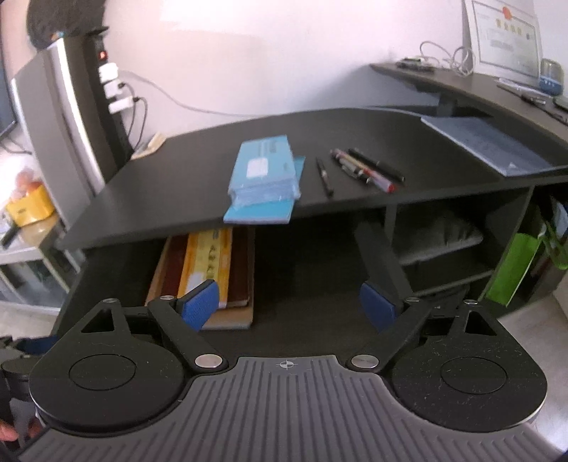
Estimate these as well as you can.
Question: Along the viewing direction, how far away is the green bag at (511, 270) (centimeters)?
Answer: Roughly 57.8 centimeters.

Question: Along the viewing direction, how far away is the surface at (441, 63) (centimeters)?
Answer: Roughly 54.5 centimeters.

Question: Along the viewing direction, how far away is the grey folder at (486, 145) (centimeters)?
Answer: Roughly 39.3 centimeters.

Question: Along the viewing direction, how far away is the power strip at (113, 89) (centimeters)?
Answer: Roughly 51.9 centimeters.

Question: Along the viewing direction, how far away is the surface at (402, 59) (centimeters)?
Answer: Roughly 50.9 centimeters.

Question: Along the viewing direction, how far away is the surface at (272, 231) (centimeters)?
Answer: Roughly 50.6 centimeters.

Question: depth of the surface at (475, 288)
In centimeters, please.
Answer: That's 56.1 centimeters.

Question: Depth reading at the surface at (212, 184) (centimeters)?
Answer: Estimated at 40.1 centimeters.

